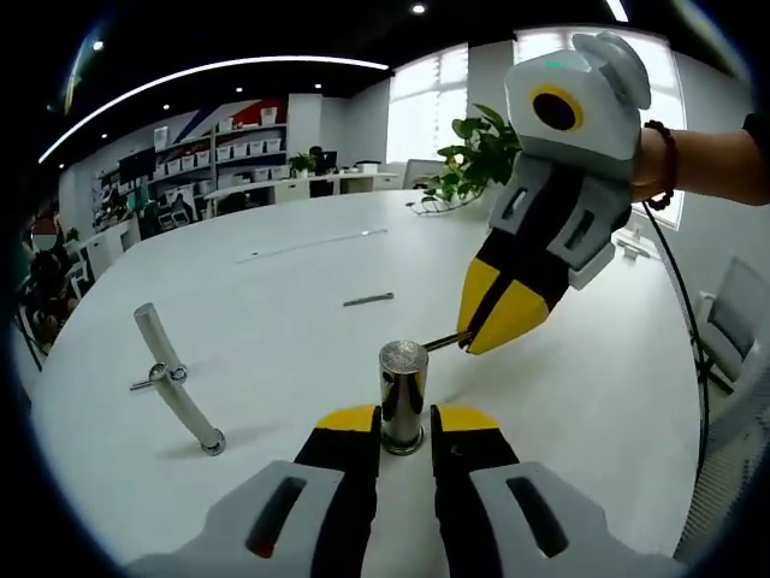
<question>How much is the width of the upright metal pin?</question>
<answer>1.8 centimeters</answer>
